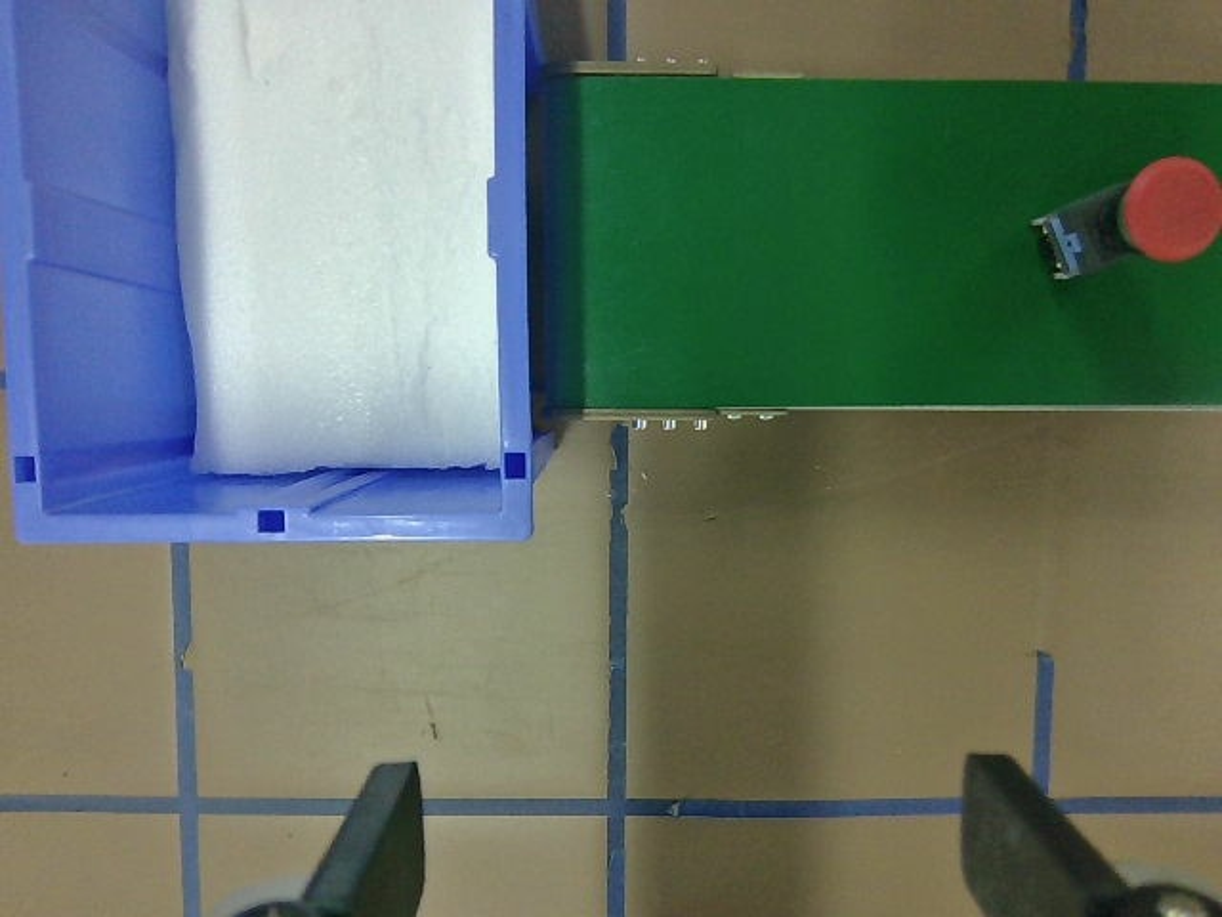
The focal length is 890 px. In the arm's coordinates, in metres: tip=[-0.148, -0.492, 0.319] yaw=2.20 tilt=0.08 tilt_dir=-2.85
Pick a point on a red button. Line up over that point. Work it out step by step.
Red button: pixel (1173, 199)
Going straight down, the gripper lands at: (629, 542)
Gap right in the picture ≈ 0.199 m
Gap up in the picture ≈ 0.142 m
Picture right, in the arm's axes = (cos(yaw), sin(yaw)) = (cos(2.20), sin(2.20)) = (-0.589, 0.808)
Picture up, in the arm's axes = (-sin(yaw), cos(yaw)) = (-0.808, -0.589)
Move = gap right · picture right + gap up · picture up = 0.199 · (-0.589, 0.808) + 0.142 · (-0.808, -0.589) = (-0.232, 0.077) m
Target = tip + move = (-0.148, -0.492) + (-0.232, 0.077) = (-0.380, -0.415) m
Length of the move = √((-0.232)² + 0.077²) = 0.244 m
Lined up already (within 0.02 m)? 0.244 ≥ 0.02, so no
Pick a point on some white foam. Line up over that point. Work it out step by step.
White foam: pixel (333, 119)
Going straight down, the gripper lands at: (629, 542)
Gap right in the picture ≈ -0.142 m
Gap up in the picture ≈ 0.217 m
Picture right, in the arm's axes = (cos(yaw), sin(yaw)) = (cos(2.20), sin(2.20)) = (-0.589, 0.808)
Picture up, in the arm's axes = (-sin(yaw), cos(yaw)) = (-0.808, -0.589)
Move = gap right · picture right + gap up · picture up = -0.142 · (-0.589, 0.808) + 0.217 · (-0.808, -0.589) = (-0.092, -0.243) m
Target = tip + move = (-0.148, -0.492) + (-0.092, -0.243) = (-0.240, -0.735) m
Length of the move = √((-0.092)² + (-0.243)²) = 0.260 m
Lined up already (within 0.02 m)? 0.260 ≥ 0.02, so no
